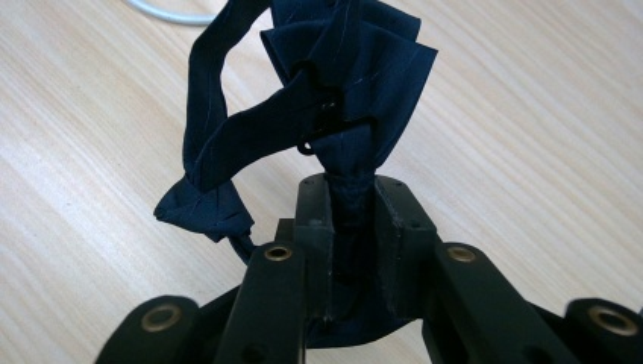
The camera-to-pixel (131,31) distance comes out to 206mm.
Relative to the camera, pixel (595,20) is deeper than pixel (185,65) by 35mm.
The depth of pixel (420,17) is 226mm.
